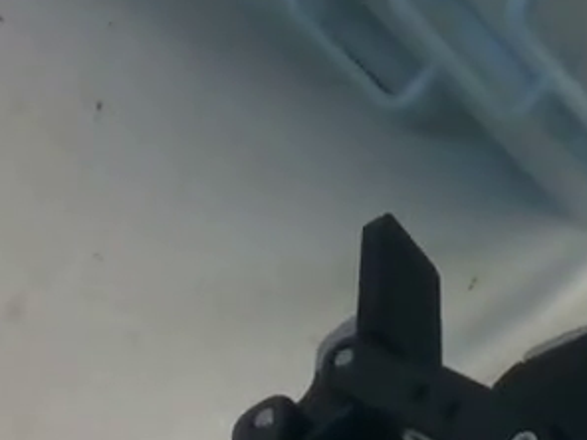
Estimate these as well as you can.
Input: Is the separation between the spot at pixel (395, 175) and the camera under 100 centimetres?
Output: Yes.
Input: Which is farther from the spot the photo was taken from, the spot at pixel (353, 66) or the spot at pixel (290, 377)? Reply in plain English.
Output: It would be the spot at pixel (290, 377).
Input: Farther one, the spot at pixel (548, 111) or the spot at pixel (258, 155)? Reply in plain English.
Output: I'd go with the spot at pixel (258, 155).
Input: I'm wondering how far the spot at pixel (395, 175) is from the spot at pixel (353, 66). Reply in plain English.
Output: My estimate is 8.5 centimetres.
Input: how far is the spot at pixel (183, 0) from the spot at pixel (290, 377) in real life
Reply in plain English.
Output: Around 16.9 centimetres.
Input: How far back from the lens is the spot at pixel (183, 0)? Reply in plain English.
Output: Approximately 48.6 centimetres.
